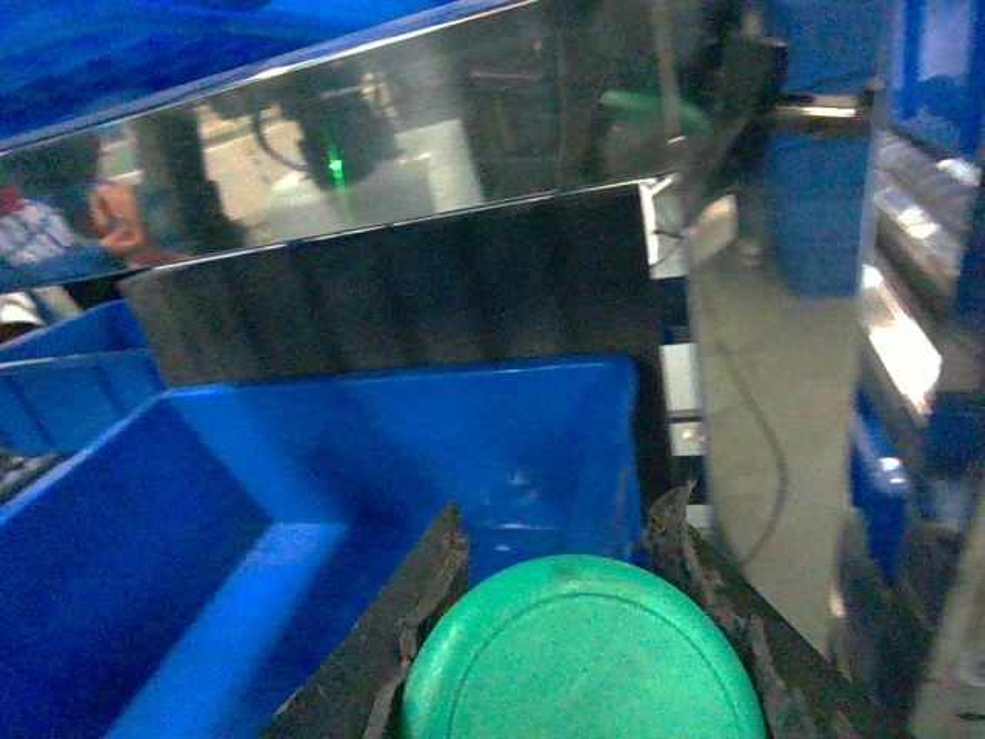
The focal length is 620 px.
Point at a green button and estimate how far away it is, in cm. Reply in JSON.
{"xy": [582, 653], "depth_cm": 7.0}
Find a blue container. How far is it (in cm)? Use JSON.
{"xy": [308, 462], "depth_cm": 57.9}
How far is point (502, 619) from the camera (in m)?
0.072
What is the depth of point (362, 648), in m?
0.066
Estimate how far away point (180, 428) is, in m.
0.598
